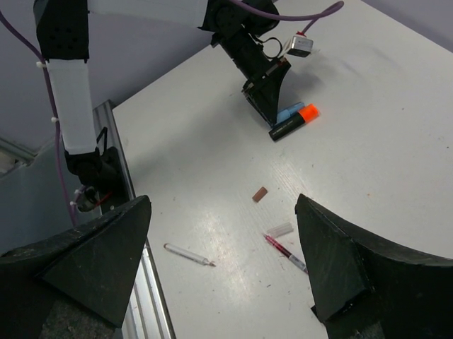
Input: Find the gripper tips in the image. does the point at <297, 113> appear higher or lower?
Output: Higher.
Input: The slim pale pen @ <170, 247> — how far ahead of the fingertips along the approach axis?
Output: 14.4 cm.
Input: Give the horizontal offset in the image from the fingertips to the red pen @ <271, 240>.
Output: 7.2 cm right.
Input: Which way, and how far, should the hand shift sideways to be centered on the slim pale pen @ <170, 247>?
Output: 11.4 cm left.
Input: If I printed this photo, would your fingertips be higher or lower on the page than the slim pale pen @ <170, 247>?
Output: Higher.
